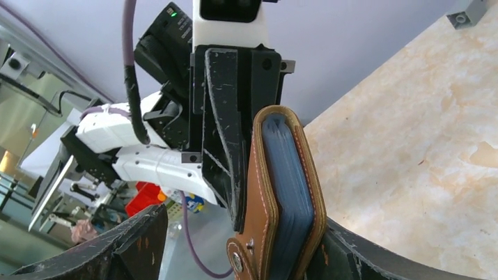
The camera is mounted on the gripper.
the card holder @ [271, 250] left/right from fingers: 1.7cm right.
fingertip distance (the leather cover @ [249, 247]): 2.1cm.
